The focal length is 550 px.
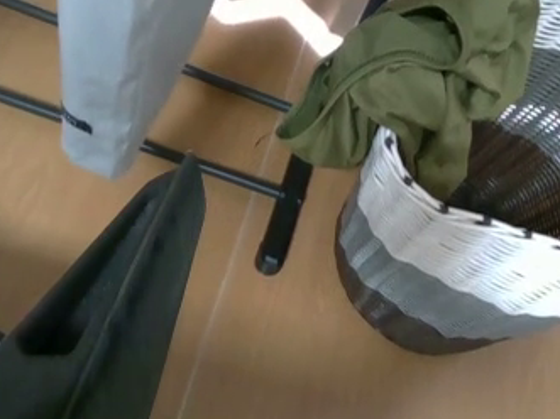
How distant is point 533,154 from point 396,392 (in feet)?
1.39

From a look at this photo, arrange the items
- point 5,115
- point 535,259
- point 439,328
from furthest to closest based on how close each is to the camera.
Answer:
point 5,115
point 439,328
point 535,259

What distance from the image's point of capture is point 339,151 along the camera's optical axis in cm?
49.1

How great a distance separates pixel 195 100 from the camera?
34.62 inches

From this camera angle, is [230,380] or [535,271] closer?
[535,271]

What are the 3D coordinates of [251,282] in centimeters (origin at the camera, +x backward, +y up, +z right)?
(-79.9, -10.5, -3.7)

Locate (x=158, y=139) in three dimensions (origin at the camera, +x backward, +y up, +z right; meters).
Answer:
(-0.850, 0.103, -0.175)

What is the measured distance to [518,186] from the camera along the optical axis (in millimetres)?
850

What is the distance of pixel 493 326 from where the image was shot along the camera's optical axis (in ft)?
1.85

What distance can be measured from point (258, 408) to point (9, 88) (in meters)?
0.56

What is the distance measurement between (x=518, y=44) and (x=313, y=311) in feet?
1.58

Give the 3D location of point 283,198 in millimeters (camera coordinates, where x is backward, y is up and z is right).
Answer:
(-837, 16, 9)

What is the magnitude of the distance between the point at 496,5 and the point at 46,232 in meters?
0.62

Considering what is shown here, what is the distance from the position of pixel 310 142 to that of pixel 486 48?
6.74 inches

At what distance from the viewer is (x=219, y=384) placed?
2.431ft

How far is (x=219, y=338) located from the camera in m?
0.76

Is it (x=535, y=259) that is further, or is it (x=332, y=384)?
(x=332, y=384)

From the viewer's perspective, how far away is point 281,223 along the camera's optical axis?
2.692 feet

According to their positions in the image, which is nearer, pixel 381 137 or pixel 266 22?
pixel 381 137

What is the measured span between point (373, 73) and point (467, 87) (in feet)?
0.27

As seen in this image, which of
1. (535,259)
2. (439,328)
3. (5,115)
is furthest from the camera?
(5,115)

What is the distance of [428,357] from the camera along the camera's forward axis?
2.627ft

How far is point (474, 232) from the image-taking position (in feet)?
1.33
